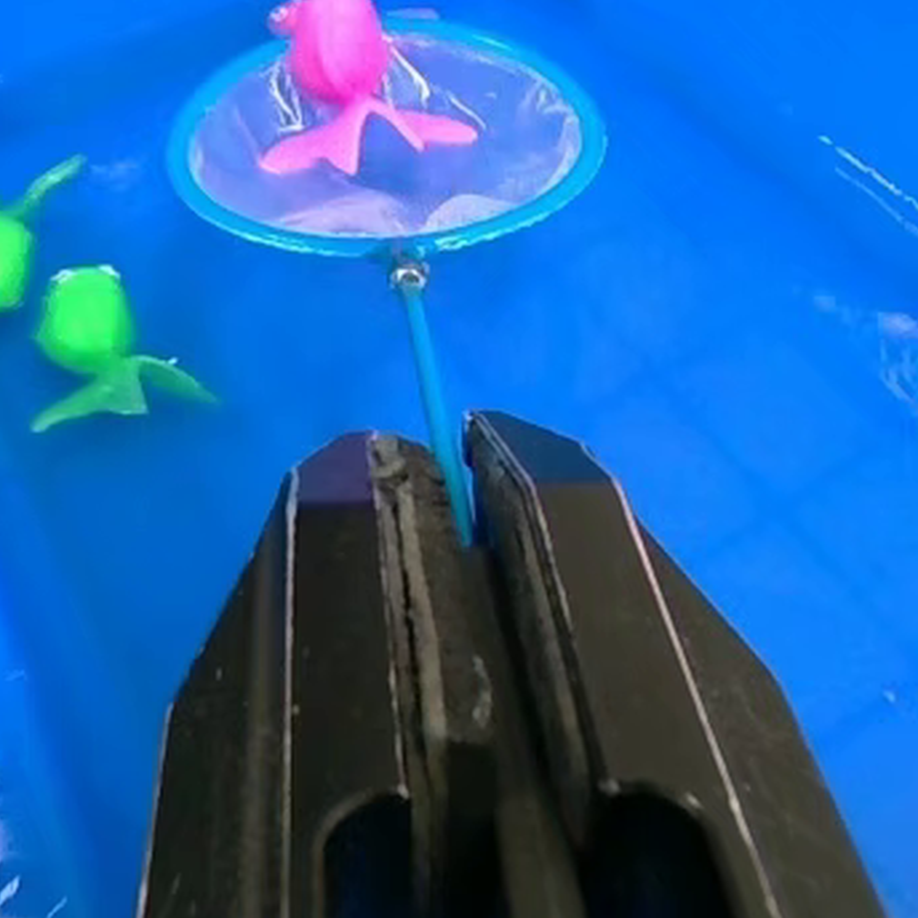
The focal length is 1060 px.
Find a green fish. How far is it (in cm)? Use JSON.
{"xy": [84, 334], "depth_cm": 20.1}
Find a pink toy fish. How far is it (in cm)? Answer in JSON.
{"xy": [340, 46], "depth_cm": 18.9}
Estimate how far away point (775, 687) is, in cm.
6.2
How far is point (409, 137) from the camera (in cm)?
18.9
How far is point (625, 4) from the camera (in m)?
0.264
